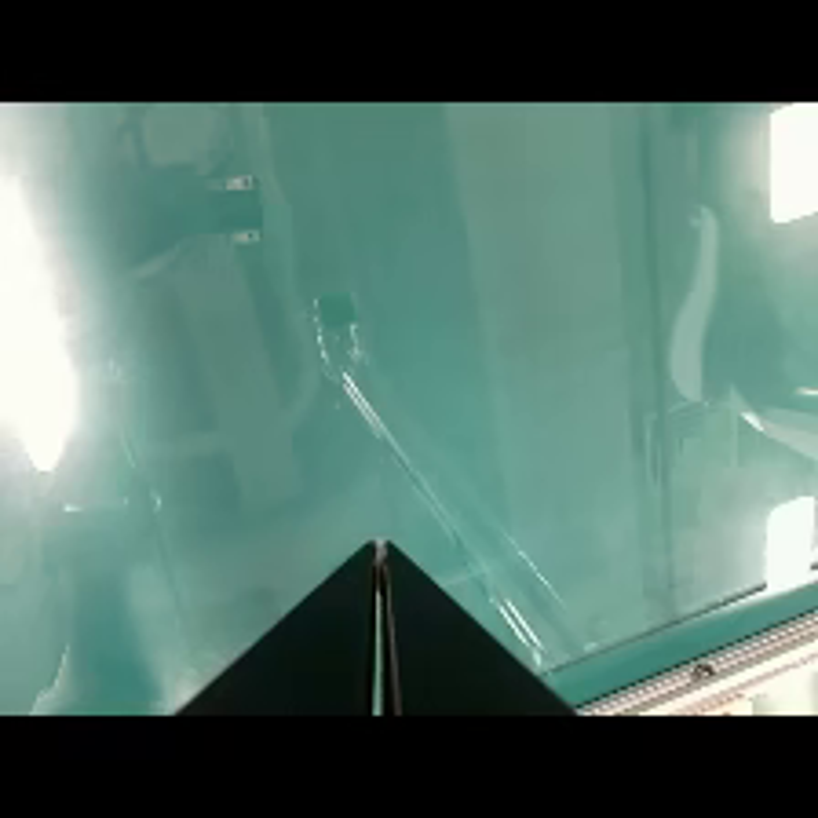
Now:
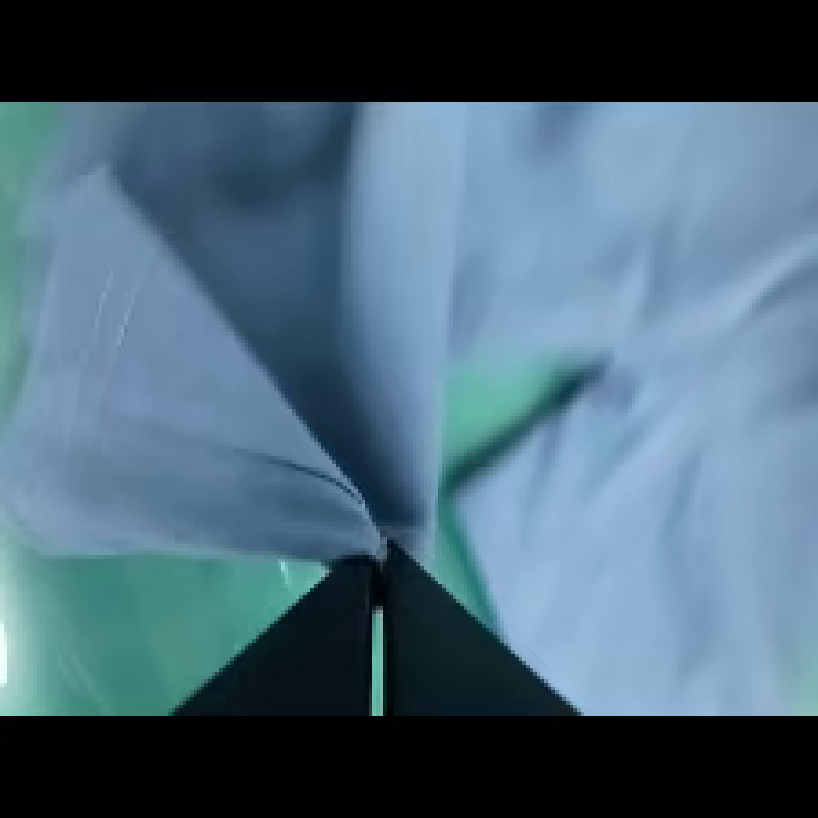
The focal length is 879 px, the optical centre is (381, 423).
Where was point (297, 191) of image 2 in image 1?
out of view
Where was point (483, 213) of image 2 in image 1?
out of view
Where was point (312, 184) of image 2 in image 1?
out of view
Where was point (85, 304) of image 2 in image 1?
out of view
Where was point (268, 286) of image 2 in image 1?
out of view
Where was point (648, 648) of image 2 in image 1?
[597, 380]
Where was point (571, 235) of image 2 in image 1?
out of view
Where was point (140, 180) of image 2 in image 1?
out of view
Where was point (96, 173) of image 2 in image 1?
out of view
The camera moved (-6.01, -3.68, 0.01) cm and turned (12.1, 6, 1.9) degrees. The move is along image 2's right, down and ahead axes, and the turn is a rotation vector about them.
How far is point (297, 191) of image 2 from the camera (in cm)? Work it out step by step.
Match in image 1: out of view, so can't triangulate
Depth by eye ~ 27.4 cm
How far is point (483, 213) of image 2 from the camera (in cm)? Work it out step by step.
Match in image 1: out of view, so can't triangulate
Depth by eye ~ 30.2 cm
